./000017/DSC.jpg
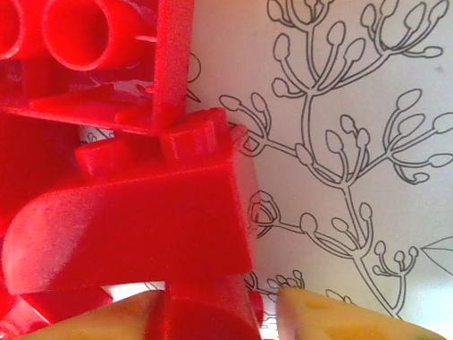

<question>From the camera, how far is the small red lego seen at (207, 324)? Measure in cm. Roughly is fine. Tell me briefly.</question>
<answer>Around 7 cm.</answer>
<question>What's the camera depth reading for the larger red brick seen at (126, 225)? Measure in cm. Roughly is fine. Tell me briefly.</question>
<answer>The depth is 6 cm.</answer>
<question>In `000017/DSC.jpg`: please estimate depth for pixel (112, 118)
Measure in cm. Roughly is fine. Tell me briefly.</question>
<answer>Roughly 6 cm from the viewpoint.</answer>
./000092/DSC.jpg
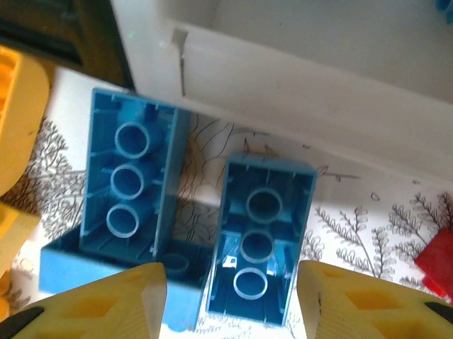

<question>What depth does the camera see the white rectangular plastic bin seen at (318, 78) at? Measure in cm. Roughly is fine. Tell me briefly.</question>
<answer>Depth: 7 cm.</answer>
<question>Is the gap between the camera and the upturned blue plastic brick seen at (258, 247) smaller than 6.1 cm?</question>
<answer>nope</answer>
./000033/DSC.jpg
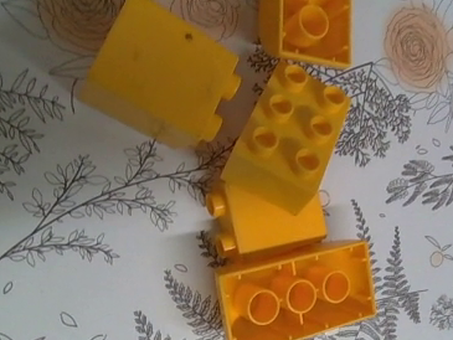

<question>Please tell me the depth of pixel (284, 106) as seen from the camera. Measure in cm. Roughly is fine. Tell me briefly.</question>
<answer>Looks like 17 cm.</answer>
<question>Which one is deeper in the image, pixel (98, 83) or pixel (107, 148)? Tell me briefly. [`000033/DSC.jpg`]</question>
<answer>Pixel (107, 148) lies farther out.</answer>
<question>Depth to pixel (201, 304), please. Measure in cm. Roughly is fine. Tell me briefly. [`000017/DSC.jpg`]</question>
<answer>Close to 7 cm.</answer>
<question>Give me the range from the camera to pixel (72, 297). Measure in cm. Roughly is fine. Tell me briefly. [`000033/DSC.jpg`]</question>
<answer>Somewhere near 17 cm.</answer>
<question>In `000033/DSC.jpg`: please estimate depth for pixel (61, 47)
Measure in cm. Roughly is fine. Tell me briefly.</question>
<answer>About 18 cm from the camera.</answer>
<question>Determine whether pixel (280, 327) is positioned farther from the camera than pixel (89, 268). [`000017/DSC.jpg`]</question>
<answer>yep</answer>
